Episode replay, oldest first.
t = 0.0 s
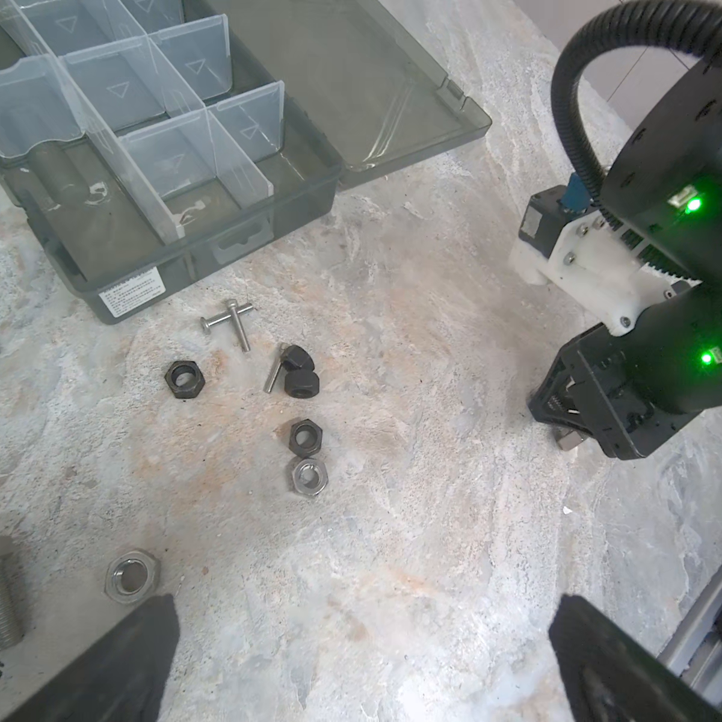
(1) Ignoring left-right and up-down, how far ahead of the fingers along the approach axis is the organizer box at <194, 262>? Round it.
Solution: 20 cm.
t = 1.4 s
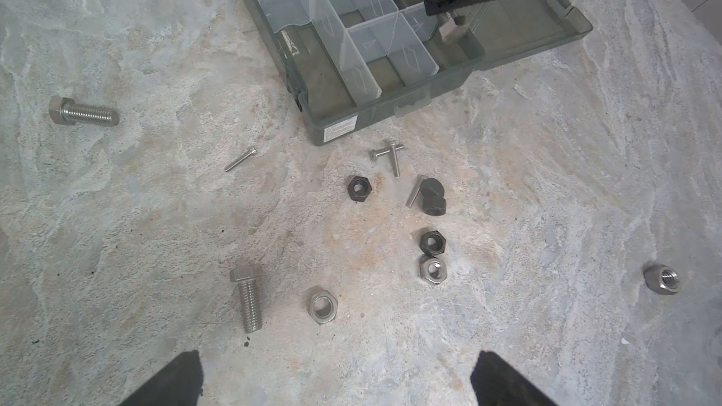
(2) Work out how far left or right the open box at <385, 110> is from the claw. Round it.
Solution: Right: 5 cm.
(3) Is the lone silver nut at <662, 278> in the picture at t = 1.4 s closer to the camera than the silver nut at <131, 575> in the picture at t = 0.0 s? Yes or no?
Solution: No.
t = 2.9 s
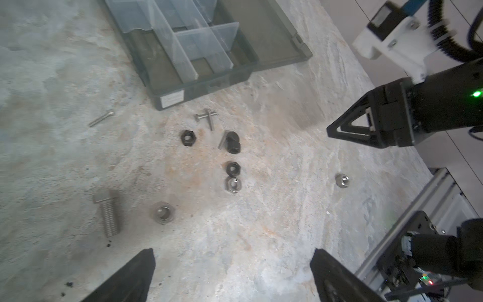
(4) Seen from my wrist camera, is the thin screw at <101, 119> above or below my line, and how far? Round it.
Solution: Up: 3 cm.
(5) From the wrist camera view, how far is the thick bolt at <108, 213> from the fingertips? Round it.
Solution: 17 cm.
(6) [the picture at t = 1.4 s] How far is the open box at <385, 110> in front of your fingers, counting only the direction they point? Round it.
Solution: 23 cm.
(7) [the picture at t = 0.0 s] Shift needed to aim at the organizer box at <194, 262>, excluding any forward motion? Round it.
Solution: Left: 11 cm / up: 3 cm.
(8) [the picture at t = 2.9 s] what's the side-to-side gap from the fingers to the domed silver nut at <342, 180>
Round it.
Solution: Right: 22 cm.
